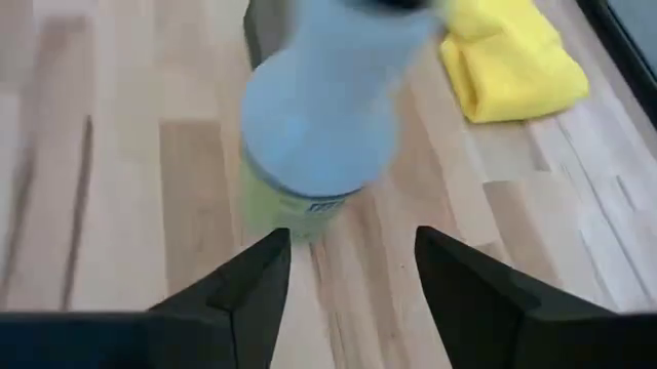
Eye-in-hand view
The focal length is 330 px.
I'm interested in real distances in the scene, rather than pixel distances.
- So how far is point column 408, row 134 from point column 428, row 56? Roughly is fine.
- Going straight from point column 408, row 134 to point column 428, row 56 covers 11 centimetres.
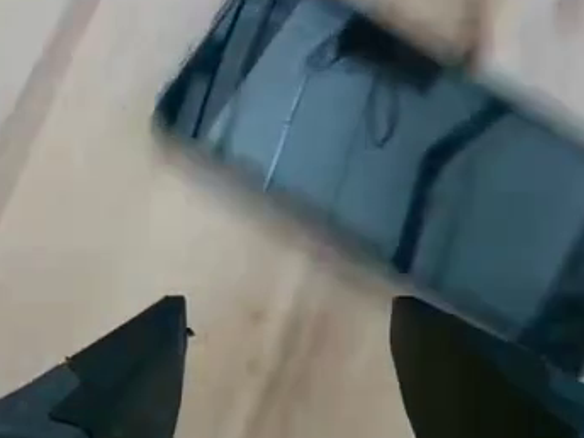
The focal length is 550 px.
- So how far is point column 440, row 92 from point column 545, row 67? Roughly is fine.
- Going straight from point column 440, row 92 to point column 545, row 67 covers 4 centimetres.
